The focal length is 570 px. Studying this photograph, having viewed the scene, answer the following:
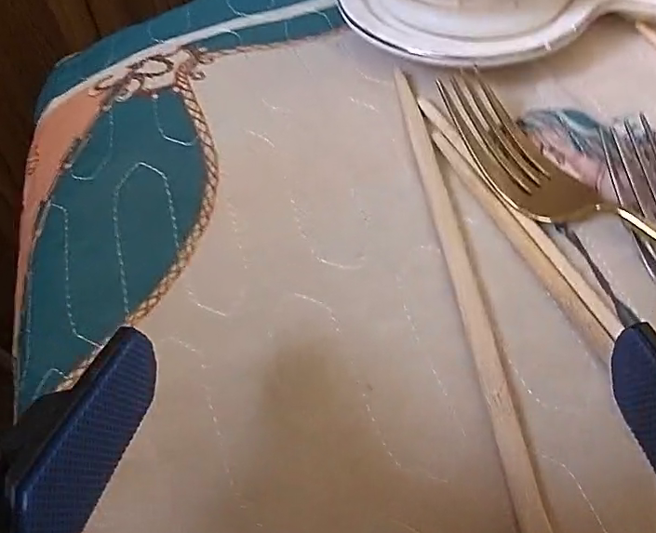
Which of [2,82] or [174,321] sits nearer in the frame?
[174,321]

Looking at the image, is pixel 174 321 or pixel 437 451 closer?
pixel 437 451

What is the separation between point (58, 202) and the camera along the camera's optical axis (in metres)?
0.19

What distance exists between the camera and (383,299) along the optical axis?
156 millimetres

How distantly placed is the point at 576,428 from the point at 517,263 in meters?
0.05

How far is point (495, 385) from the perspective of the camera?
0.14 meters

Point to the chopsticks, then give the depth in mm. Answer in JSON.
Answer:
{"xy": [483, 339], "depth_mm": 145}

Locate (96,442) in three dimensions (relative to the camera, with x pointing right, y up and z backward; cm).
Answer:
(-4.1, -3.2, -9.2)

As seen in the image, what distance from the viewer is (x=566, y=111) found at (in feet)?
0.59

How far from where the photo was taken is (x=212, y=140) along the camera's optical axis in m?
0.19

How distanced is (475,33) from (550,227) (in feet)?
0.23

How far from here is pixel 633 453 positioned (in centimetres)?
12.1

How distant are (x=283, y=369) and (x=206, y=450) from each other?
30mm

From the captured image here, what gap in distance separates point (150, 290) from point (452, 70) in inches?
5.12

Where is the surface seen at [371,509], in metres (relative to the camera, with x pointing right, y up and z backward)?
(0.009, -0.058, -0.126)

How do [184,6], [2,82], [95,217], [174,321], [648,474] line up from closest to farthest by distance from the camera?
[648,474] < [174,321] < [95,217] < [184,6] < [2,82]

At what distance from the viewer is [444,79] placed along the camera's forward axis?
7.69 inches

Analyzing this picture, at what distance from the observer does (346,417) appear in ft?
0.46
